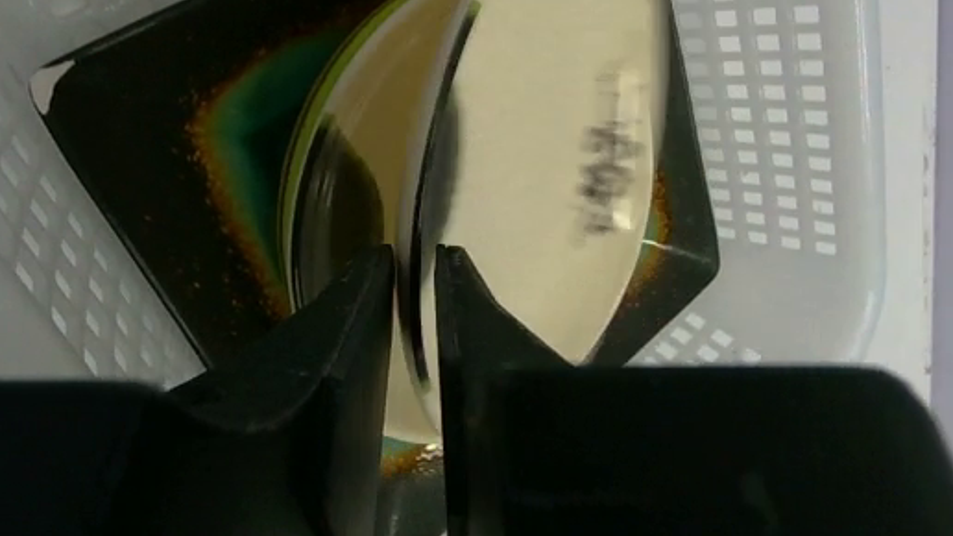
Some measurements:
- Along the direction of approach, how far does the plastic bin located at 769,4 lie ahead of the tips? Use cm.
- ~12 cm
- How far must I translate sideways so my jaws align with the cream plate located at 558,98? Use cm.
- Right by 4 cm
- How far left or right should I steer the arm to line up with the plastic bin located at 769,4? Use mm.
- Right by 118 mm
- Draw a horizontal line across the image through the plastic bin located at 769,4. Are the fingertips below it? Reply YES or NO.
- YES
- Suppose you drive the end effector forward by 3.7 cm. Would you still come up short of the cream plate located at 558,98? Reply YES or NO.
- YES
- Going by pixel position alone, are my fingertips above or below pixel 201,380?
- Above
